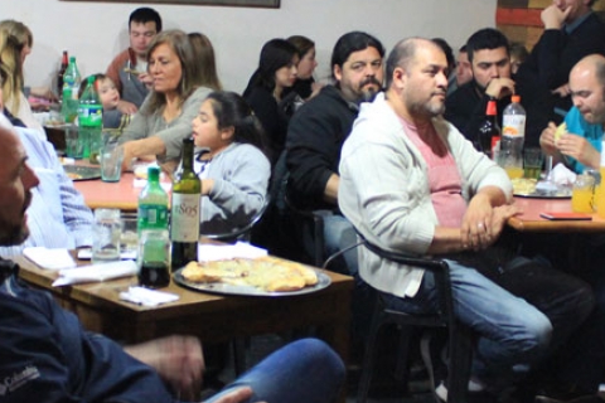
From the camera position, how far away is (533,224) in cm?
385

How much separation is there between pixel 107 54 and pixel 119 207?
3.95m

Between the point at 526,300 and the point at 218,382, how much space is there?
1.19 m

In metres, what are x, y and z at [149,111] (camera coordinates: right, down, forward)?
(-0.67, -0.40, 5.02)

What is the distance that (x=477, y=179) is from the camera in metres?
4.08

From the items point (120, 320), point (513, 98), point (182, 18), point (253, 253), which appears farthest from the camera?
point (182, 18)

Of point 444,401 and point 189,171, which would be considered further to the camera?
point 444,401

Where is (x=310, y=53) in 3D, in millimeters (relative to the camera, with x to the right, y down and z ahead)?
(51, -933, 7185)

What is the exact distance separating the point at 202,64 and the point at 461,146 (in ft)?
4.48

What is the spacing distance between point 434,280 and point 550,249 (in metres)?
1.23

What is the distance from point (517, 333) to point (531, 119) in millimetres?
2399

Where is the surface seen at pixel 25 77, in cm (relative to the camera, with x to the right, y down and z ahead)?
(-183, -82, 752)

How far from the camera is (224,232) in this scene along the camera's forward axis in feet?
13.4

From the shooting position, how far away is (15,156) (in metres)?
1.82

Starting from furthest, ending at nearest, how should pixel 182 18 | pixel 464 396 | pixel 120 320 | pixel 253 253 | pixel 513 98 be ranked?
1. pixel 182 18
2. pixel 513 98
3. pixel 464 396
4. pixel 253 253
5. pixel 120 320

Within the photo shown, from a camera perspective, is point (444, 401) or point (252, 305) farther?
point (444, 401)

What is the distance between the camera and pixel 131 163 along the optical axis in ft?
15.1

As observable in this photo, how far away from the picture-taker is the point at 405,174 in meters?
3.75

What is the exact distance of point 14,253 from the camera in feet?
9.22

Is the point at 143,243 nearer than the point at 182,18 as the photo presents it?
Yes

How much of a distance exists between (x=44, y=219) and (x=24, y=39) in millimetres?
3148

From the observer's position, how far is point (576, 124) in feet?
17.3

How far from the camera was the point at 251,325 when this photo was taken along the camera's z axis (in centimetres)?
250
